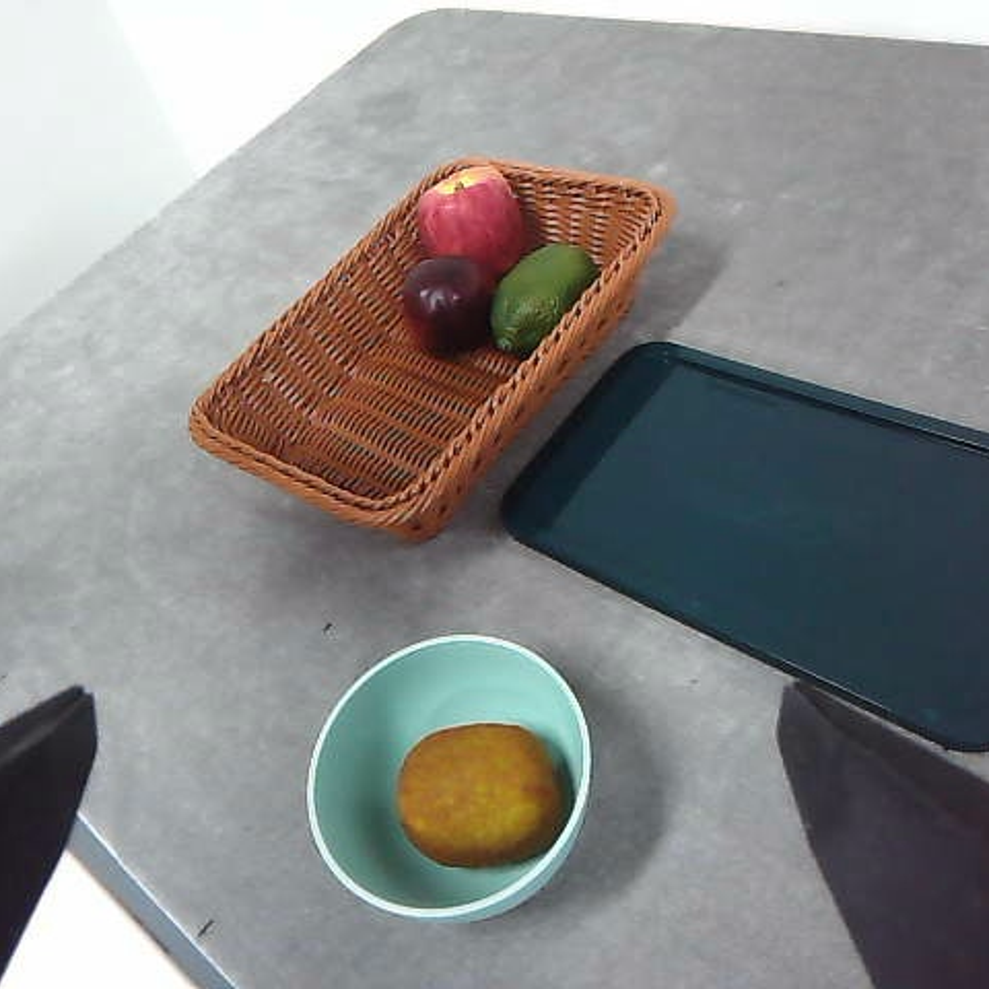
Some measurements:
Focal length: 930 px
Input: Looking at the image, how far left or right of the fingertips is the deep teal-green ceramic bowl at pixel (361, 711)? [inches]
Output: Left by 1.4 inches.
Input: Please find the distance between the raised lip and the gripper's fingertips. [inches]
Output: Approx. 13.5 inches.
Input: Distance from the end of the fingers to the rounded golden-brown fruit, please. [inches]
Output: Approx. 11.0 inches.
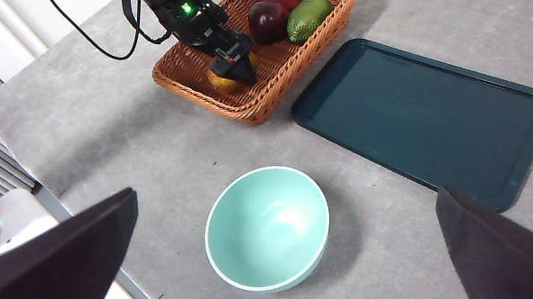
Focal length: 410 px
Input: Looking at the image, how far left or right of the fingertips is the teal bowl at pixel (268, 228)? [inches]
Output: Left by 0.8 inches.
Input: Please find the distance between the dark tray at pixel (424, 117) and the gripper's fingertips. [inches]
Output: Approx. 15.0 inches.
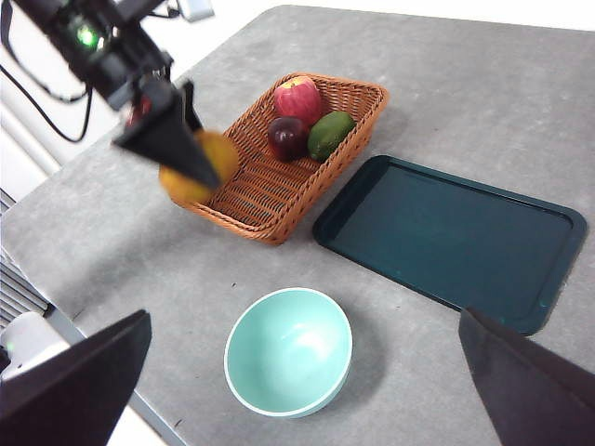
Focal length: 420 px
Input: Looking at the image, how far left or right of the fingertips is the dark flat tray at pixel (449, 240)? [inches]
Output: Right by 6.3 inches.
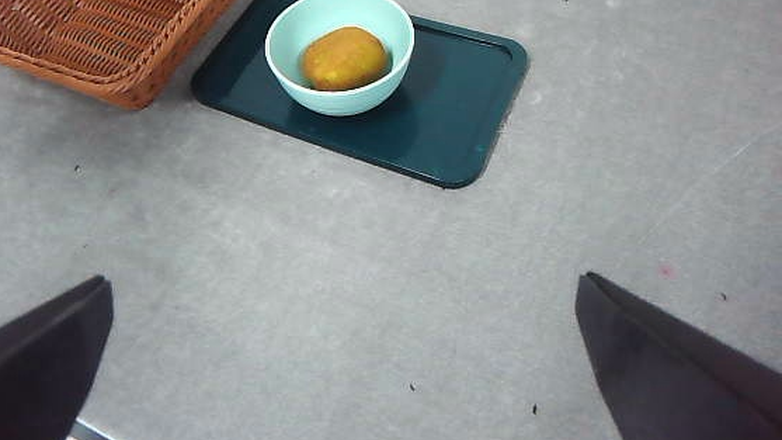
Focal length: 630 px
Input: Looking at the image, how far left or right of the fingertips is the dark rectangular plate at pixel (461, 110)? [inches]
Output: Right by 3.8 inches.
